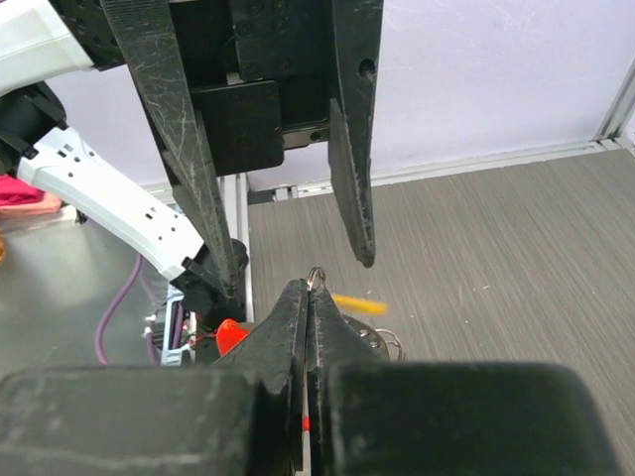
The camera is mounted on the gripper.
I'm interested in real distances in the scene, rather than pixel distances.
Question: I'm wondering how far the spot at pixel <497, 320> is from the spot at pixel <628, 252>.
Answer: 24.6 centimeters

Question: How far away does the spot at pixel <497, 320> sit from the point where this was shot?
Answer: 57.7 centimeters

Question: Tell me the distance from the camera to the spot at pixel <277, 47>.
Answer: 18.2 centimeters

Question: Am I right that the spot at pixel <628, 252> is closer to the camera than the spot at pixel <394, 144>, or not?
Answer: yes

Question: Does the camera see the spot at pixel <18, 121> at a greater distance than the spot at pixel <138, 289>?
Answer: no

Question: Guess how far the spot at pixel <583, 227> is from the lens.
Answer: 67.3 centimeters

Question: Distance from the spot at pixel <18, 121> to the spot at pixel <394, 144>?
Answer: 59.9 centimeters

